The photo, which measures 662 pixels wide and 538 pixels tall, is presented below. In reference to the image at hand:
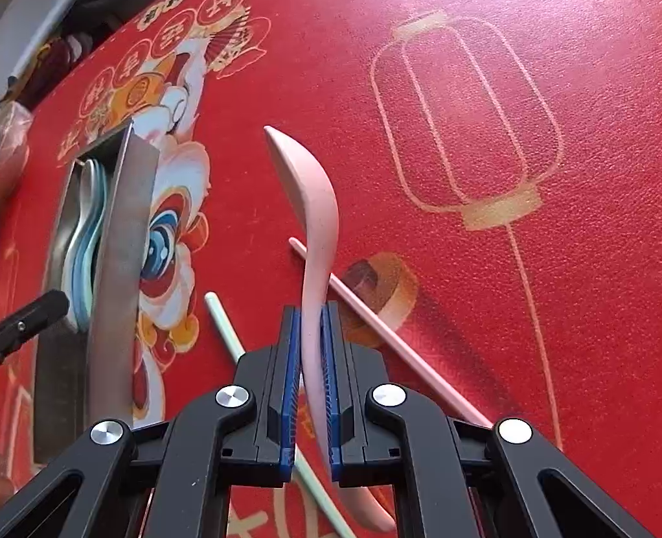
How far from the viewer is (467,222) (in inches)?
7.06

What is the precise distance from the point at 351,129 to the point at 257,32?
15.8 cm

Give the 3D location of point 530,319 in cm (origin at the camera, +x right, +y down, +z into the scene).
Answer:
(8.5, 2.3, 15.6)

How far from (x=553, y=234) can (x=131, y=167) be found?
28.0 cm

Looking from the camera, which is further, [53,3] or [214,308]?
[53,3]

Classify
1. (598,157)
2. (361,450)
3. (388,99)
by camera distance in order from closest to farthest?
1. (361,450)
2. (598,157)
3. (388,99)

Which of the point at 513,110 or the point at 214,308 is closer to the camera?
the point at 513,110

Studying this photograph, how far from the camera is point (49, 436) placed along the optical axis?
23.8 cm

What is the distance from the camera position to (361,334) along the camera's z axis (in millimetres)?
188

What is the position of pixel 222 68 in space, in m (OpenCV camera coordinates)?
(-0.092, -0.169, 0.301)

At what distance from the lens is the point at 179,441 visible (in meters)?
0.067

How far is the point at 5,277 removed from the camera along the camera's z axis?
1.337 feet

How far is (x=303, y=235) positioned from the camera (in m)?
0.218

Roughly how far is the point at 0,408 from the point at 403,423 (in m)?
0.507

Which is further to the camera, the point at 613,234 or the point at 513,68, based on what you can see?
the point at 513,68

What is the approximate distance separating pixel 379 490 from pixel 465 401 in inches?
2.22

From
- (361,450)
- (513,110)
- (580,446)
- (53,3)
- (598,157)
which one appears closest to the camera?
(361,450)

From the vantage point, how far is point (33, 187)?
0.437 m

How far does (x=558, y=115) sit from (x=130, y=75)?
43.8cm

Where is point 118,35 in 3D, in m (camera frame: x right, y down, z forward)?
(-0.319, -0.343, 0.462)

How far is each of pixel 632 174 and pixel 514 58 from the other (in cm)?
9.4

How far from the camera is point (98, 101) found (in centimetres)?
40.7

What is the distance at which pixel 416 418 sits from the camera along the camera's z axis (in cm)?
7.5
